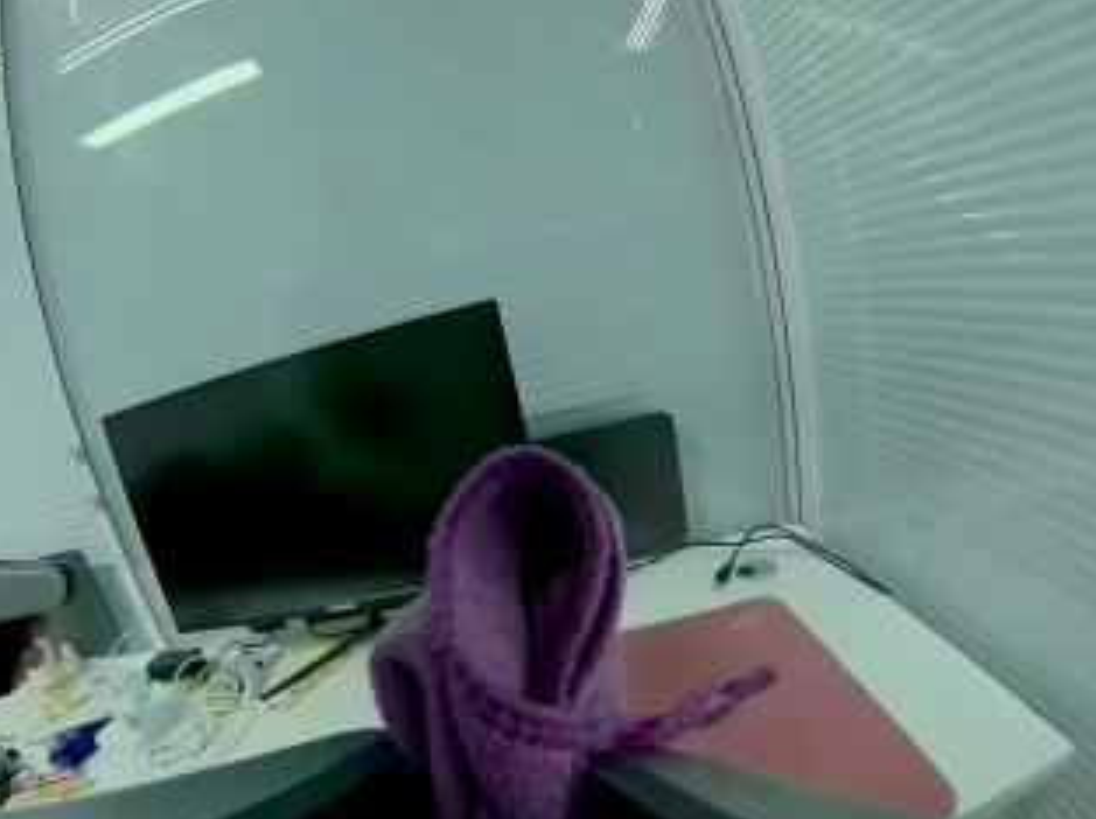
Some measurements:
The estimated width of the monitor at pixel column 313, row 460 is 34 cm.
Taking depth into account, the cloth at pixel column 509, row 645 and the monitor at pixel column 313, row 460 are 65 cm apart.
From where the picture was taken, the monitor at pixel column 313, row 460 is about 69 cm away.
